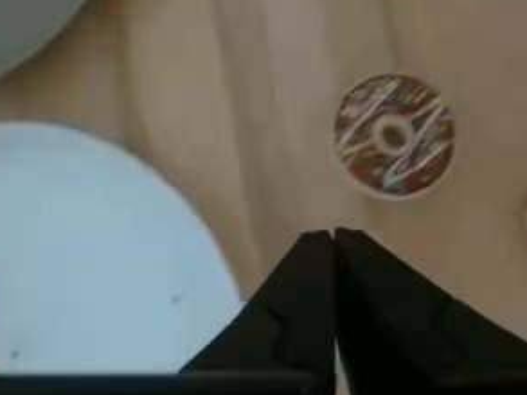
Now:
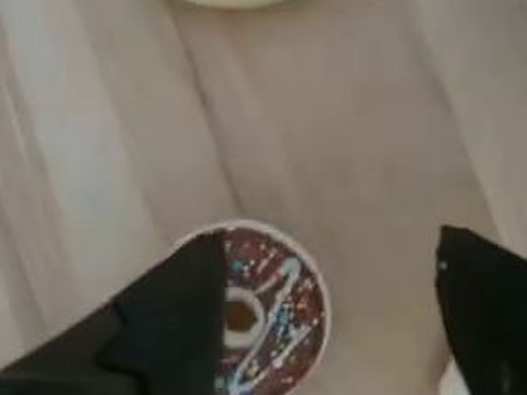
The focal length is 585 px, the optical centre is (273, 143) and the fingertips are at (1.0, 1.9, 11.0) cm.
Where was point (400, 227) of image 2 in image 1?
[511, 100]
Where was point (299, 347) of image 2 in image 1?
[435, 158]
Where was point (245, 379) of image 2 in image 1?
[397, 173]
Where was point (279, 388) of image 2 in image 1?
[418, 185]
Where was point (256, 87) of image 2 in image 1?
out of view
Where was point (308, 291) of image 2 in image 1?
[447, 122]
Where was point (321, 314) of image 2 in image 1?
[452, 140]
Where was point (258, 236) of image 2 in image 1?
[415, 80]
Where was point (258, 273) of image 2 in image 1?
[414, 104]
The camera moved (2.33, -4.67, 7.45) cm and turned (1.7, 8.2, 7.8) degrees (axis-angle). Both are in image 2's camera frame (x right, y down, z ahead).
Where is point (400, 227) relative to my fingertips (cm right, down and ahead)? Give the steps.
Match in image 1: (511, 100)
Lens distortion: small
With the camera's turn undone = (511, 100) rotated by (-1.7, -8.2, -7.8) degrees = (412, 94)
Parallax in y = 94 - 227 = -133 px
Pixels from centre = 94 - 143 = -49 px
Depth = (focal length · move down - pixels from centre · move ahead) / parallax = (585 · (-4.67) - (-49) · 7.45) / (-133) = (-2731.95 - (-365.05)) / (-133) = -2366.9 / (-133) = 17.8 cm
Right of the camera = (x - centre x) · depth / focal length = (400 - 273) · 17.8 / 585 = 3.9 cm
Down from the camera = (y - centre y) · depth / focal length = (227 - 143) · 17.8 / 585 = 2.6 cm
Offset = (right, down, depth) - fingertips = (3.9, 2.6, 17.8) - (1.0, 1.9, 11.0) = (2.9, 0.7, 6.8) cm
If I closed now, would that point be between the fingertips? no
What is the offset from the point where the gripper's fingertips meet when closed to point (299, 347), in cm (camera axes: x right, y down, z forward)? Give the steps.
Match in image 1: (435, 158)
Lens distortion: small
With the camera's turn undone = (435, 158) rotated by (-1.7, -8.2, -7.8) degrees = (350, 159)
Parallax in y = 159 - 347 = -188 px
Pixels from centre = 159 - 143 = 16 px
Depth = (focal length · move down - pixels from centre · move ahead) / parallax = (585 · (-4.67) - 16 · 7.45) / (-188) = (-2731.95 - 119.2) / (-188) = -2851.15 / (-188) = 15.2 cm
Right of the camera = (x - centre x) · depth / focal length = (299 - 273) · 15.2 / 585 = 0.7 cm
Down from the camera = (y - centre y) · depth / focal length = (347 - 143) · 15.2 / 585 = 5.3 cm
Offset = (right, down, depth) - fingertips = (0.7, 5.3, 15.2) - (1.0, 1.9, 11.0) = (-0.3, 3.4, 4.2) cm
If I closed now, would that point be between the fingertips? no
